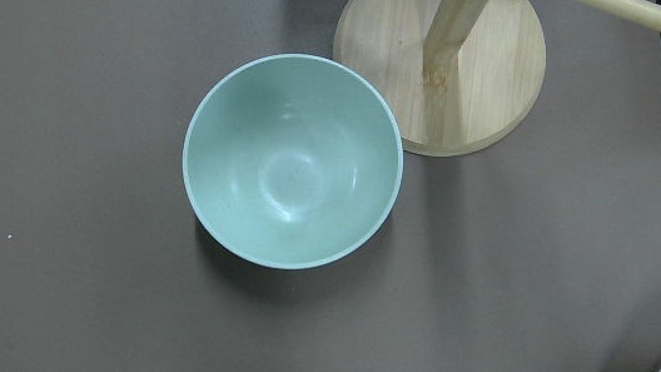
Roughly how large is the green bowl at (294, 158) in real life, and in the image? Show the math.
Actual size ≈ 13.3 cm
Edges: (183, 161), (402, 161)
Size in the image = 402 - 183 = 219 px
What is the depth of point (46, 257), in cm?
40.3
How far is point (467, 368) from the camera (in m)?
0.381
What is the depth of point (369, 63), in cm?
41.2
